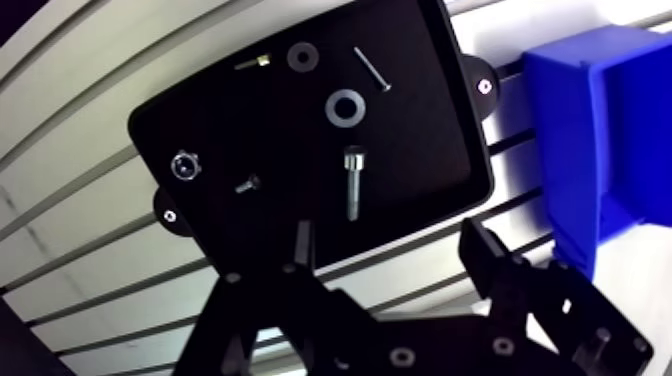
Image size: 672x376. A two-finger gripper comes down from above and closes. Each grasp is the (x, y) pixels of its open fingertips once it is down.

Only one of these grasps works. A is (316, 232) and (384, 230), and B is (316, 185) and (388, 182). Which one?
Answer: B

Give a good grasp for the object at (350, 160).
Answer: [[329, 184], [376, 183]]

